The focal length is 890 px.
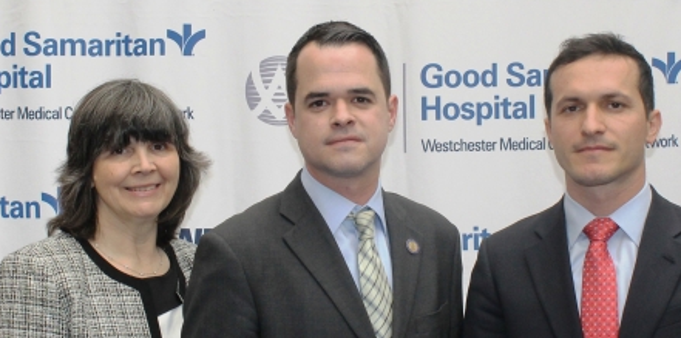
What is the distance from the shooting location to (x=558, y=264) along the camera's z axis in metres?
2.30

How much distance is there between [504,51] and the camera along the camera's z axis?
3.97 metres

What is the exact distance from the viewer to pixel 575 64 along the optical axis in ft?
7.55

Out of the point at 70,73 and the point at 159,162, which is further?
the point at 70,73

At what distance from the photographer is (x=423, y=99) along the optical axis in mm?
3997

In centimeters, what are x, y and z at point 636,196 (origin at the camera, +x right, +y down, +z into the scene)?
(78, 7, 231)

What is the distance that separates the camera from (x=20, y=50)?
4.01m

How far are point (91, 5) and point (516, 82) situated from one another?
193 cm

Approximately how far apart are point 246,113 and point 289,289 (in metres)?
1.90

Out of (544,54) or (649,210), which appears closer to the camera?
(649,210)

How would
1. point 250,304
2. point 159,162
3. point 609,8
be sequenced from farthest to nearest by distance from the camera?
point 609,8 → point 159,162 → point 250,304

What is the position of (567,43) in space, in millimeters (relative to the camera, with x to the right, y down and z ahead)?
(629, -347, 2445)

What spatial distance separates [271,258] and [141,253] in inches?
25.0

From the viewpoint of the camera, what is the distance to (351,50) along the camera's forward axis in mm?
2311

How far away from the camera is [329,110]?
227cm

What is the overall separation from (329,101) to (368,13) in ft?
5.89

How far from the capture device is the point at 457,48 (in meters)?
3.97

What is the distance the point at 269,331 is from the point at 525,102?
216 centimetres

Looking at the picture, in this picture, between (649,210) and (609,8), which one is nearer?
(649,210)

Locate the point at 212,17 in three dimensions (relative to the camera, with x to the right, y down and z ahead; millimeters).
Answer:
(-572, -677, 4000)

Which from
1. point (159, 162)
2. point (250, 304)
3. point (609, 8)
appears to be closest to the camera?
point (250, 304)

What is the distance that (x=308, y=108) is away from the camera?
230 cm

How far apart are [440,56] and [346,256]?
1.84m
